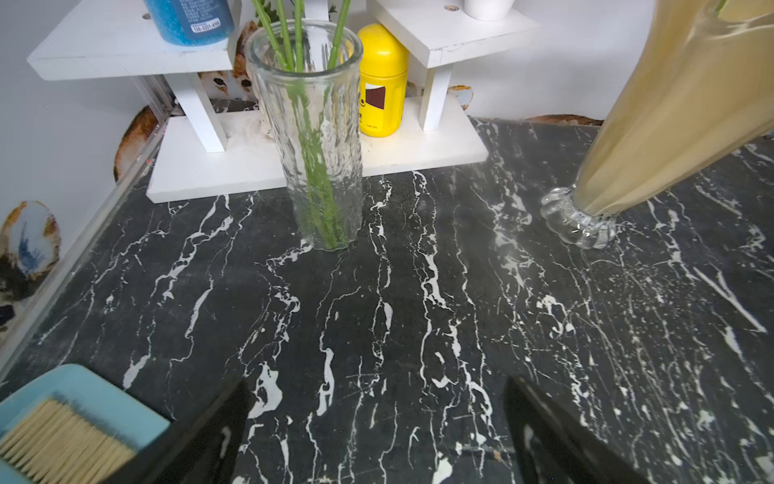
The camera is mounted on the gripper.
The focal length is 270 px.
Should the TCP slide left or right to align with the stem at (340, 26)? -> left
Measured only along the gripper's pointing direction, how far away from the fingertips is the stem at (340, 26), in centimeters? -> approximately 16.1 centimeters
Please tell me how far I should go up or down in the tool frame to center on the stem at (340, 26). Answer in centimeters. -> 12.4 centimeters up
